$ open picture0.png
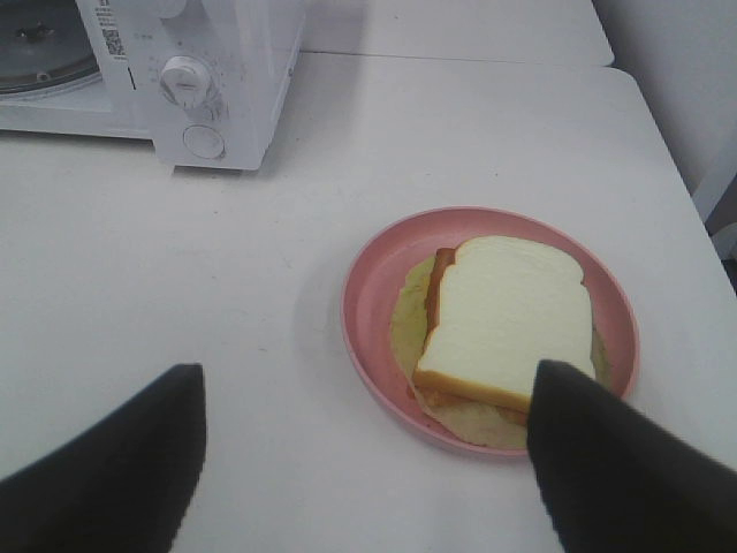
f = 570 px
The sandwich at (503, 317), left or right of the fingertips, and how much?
9.5 cm right
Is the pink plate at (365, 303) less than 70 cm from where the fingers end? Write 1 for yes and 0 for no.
1
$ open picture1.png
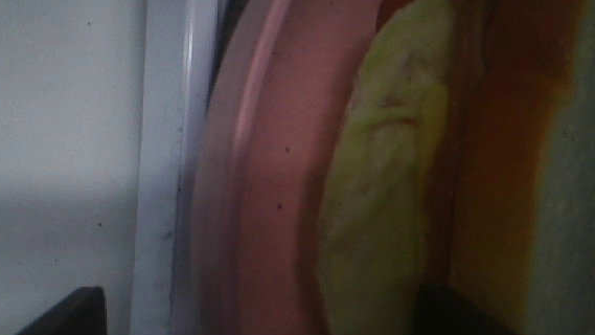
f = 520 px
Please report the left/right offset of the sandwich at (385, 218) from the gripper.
3.0 cm right
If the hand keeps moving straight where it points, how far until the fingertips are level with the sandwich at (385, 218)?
1.2 cm
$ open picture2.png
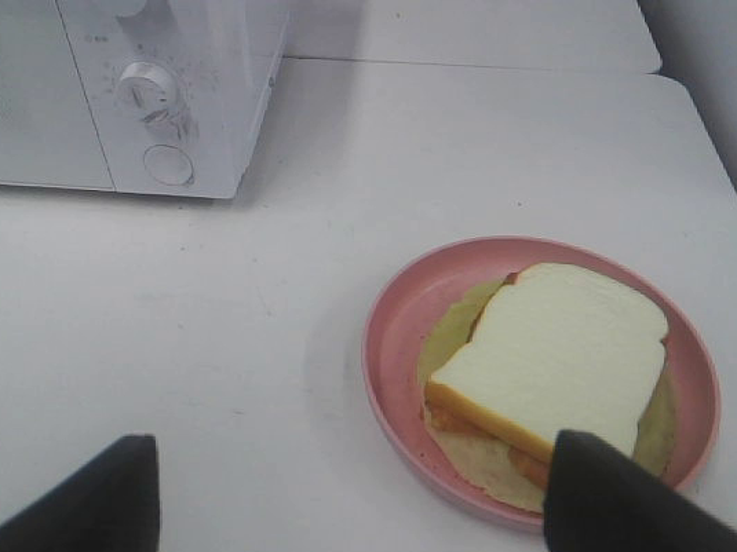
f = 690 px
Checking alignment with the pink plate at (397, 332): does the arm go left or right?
Right
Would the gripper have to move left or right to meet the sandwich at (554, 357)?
Right
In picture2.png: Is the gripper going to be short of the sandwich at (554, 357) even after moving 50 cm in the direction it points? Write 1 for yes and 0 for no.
0
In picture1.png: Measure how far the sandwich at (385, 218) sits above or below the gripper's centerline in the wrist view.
2.1 cm up
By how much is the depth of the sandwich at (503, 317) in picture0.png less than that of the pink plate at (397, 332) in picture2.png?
6.3 cm
